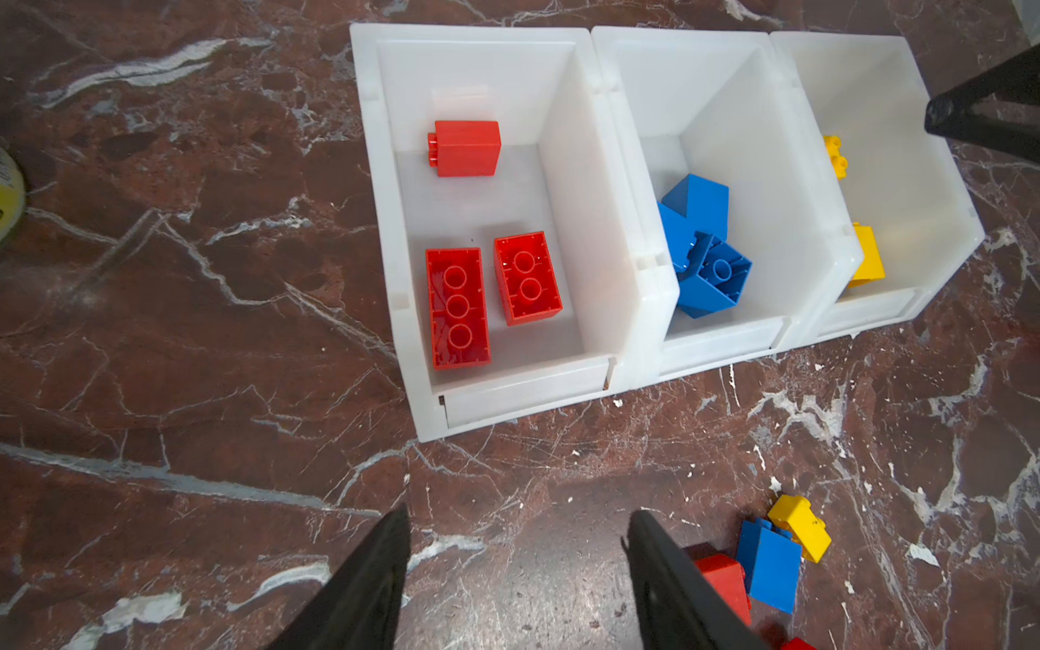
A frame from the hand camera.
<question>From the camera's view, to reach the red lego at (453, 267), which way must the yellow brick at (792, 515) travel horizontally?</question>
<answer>left</answer>
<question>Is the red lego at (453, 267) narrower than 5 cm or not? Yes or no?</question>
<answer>yes</answer>
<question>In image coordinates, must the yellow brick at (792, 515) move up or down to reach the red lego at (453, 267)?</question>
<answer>up</answer>
